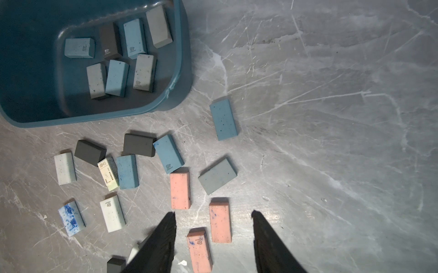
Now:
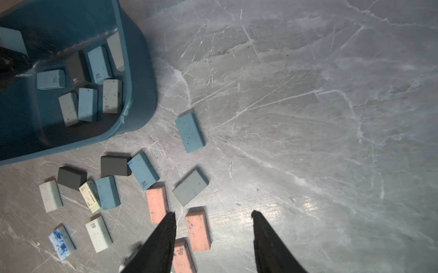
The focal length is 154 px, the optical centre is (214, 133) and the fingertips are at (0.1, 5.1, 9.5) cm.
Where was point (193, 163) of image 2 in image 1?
[222, 152]
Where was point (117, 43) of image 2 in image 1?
[160, 17]
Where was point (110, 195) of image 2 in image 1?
[130, 174]
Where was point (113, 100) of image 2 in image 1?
[146, 76]
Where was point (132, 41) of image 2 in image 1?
[181, 17]
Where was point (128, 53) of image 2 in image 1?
[181, 27]
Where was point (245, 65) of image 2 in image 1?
[290, 57]
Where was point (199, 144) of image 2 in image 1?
[233, 132]
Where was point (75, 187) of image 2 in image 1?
[93, 162]
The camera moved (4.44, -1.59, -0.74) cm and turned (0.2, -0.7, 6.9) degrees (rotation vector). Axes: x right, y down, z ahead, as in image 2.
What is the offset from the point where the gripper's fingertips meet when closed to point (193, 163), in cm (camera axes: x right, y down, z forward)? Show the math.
Same point in image 1: (222, 152)
Lens distortion: small
Without the rotation = (222, 152) rotated by (-0.2, 0.7, -6.9) degrees = (226, 151)
Shift in x = 226 − 193 = 33 px
Pixels from centre = 226 − 214 = 12 px
Depth = (focal length × move right − pixels from centre × move ahead) ÷ shift = (154 × 4.44 − 12 × (-0.74)) ÷ 33 = (683.76 − (-8.88)) ÷ 33 = 692.64 ÷ 33 = 21.0 cm
Right of the camera ≈ -2.8 cm
Down from the camera ≈ 3.9 cm
From the fingertips = (right, down, depth) − fingertips = (-2.8, 3.9, 21.0) − (0.1, 5.1, 9.5) = (-2.9, -1.2, 11.5) cm
Would closing now pinch that exact spot? no
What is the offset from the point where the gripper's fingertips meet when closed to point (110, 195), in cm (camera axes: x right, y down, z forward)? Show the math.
Same point in image 1: (130, 174)
Lens distortion: small
Without the rotation = (130, 174) rotated by (-0.2, 0.7, -6.9) degrees = (138, 184)
Shift in x = 138 − 110 = 28 px
Pixels from centre = 138 − 214 = -76 px
Depth = (focal length × move right − pixels from centre × move ahead) ÷ shift = (154 × 4.44 − (-76) × (-0.74)) ÷ 28 = (683.76 − 56.24) ÷ 28 = 627.52 ÷ 28 = 22.4 cm
Right of the camera ≈ -15.2 cm
Down from the camera ≈ 8.4 cm
From the fingertips = (right, down, depth) − fingertips = (-15.2, 8.4, 22.4) − (0.1, 5.1, 9.5) = (-15.3, 3.3, 12.9) cm
Would closing now pinch that exact spot? no
